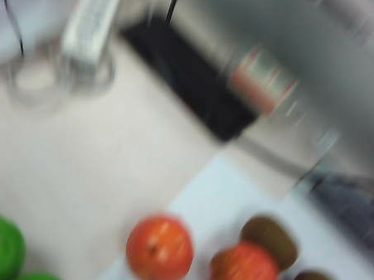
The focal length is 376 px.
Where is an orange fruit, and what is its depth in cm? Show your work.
Location: (159, 248)
Edges: (126, 249), (193, 249)
Size in pixels = 193 − 126 = 67 px
Actual size ≈ 7.2 cm
Depth = focal length × actual size ÷ size in pixels = 376 × 7.2 ÷ 67 = 40.4 cm
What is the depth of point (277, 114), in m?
0.58
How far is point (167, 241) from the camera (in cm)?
38.5
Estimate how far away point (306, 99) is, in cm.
55.6
